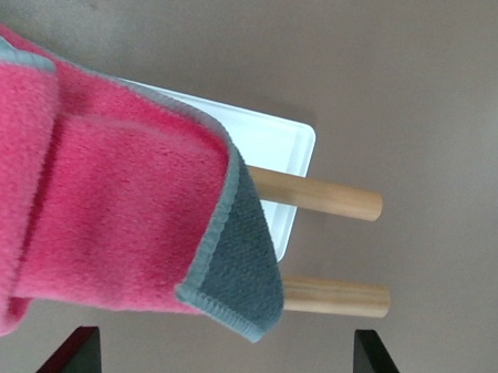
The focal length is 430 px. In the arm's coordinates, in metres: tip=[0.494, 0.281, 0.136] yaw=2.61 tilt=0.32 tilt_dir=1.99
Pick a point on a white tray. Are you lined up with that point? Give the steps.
White tray: pixel (272, 142)
Going straight down, the gripper lands at: (186, 210)
Error right in the image: about 0.063 m
Error up in the image: about 0.044 m
Image right, in the arm's axes = (cos(yaw), sin(yaw)) = (cos(2.61), sin(2.61)) = (-0.862, 0.507)
Image up, in the arm's axes = (-sin(yaw), cos(yaw)) = (-0.507, -0.862)
Move = error right * image right + error up * image up = 0.063 * (-0.862, 0.507) + 0.044 * (-0.507, -0.862) = (-0.077, -0.006) m
New position = tip + move = (0.494, 0.281) + (-0.077, -0.006) = (0.417, 0.275) m
Distance to move = sqrt((-0.077)^2 + (-0.006)^2) = 0.077 m
Lined up (within 0.02 m)? 0.077 >= 0.02, so no
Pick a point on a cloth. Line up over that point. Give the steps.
Cloth: pixel (56, 180)
Going straight down, the gripper lands at: (186, 210)
Error right in the image: about -0.056 m
Error up in the image: about 0.062 m
Image right, in the arm's axes = (cos(yaw), sin(yaw)) = (cos(2.61), sin(2.61)) = (-0.862, 0.507)
Image up, in the arm's axes = (-sin(yaw), cos(yaw)) = (-0.507, -0.862)
Move = error right * image right + error up * image up = -0.056 * (-0.862, 0.507) + 0.062 * (-0.507, -0.862) = (0.017, -0.082) m
New position = tip + move = (0.494, 0.281) + (0.017, -0.082) = (0.511, 0.199) m
Distance to move = sqrt(0.017^2 + (-0.082)^2) = 0.084 m
Lined up to begin with (within 0.02 m)? 0.084 >= 0.02, so no
